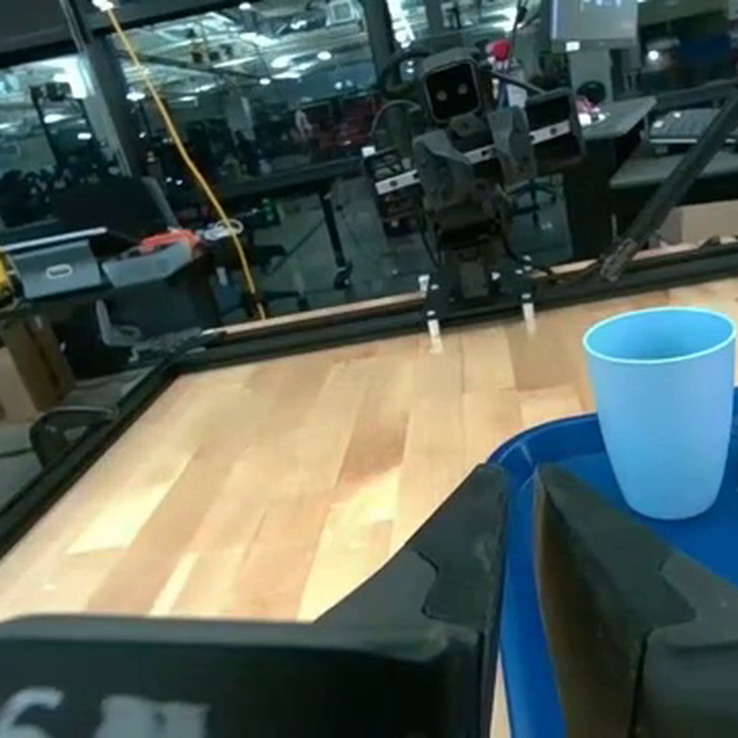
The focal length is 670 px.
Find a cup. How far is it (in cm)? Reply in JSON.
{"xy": [687, 390], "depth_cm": 32.5}
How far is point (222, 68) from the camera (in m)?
3.505
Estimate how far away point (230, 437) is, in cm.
61.5
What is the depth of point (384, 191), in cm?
56.9
